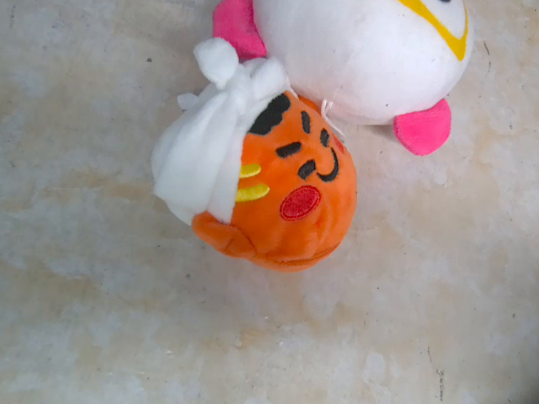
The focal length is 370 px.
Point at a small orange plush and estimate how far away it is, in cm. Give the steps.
Pixel: (295, 198)
Opposite edges: (249, 259), (331, 128)
Apparent size = sqrt((331 - 249)^2 + (259 - 128)^2) = 155 px
Actual size: about 7.0 cm
Distance from the camera = focal length * actual size / apparent size = 370 * 7.0 / 155 = 16.7 cm
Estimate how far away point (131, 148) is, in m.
0.198
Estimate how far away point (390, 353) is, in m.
0.216
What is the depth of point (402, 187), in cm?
24.3
